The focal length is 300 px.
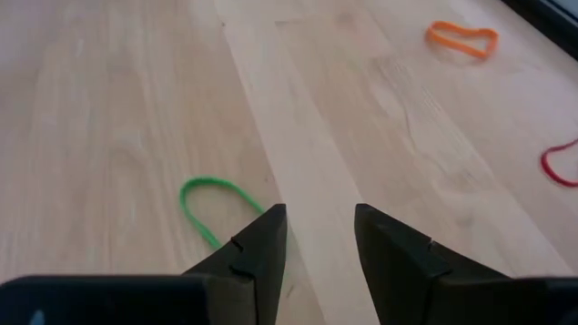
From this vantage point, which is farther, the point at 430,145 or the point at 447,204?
the point at 430,145

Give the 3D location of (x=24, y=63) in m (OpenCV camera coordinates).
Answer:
(-0.197, -0.074, 0.219)

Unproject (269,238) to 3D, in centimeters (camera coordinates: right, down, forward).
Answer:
(-0.5, 1.9, 7.5)

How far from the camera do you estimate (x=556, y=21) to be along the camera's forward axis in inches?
10.89

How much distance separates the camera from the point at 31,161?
0.573 feet

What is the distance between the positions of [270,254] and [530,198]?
0.192m

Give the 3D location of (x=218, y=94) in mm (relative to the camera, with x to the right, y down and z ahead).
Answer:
(-52, -50, 215)

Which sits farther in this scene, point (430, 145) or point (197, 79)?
point (197, 79)

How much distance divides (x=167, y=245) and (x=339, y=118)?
136 mm

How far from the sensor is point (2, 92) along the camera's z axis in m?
0.202

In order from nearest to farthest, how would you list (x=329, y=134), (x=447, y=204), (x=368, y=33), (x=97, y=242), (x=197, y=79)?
(x=97, y=242)
(x=447, y=204)
(x=329, y=134)
(x=197, y=79)
(x=368, y=33)

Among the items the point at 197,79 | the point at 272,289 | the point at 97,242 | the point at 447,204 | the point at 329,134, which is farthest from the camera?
the point at 197,79

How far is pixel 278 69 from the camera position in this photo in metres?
0.233

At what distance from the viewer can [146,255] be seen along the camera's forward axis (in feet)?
0.490

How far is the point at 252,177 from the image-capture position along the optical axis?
0.585 feet

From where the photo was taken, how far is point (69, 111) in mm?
197

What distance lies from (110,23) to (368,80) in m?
0.224

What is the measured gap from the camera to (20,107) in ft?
0.643

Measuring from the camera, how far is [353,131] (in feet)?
0.668

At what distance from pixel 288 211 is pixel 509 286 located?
0.435 feet

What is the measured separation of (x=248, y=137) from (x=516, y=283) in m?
0.169

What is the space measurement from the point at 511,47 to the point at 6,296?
14.09 inches
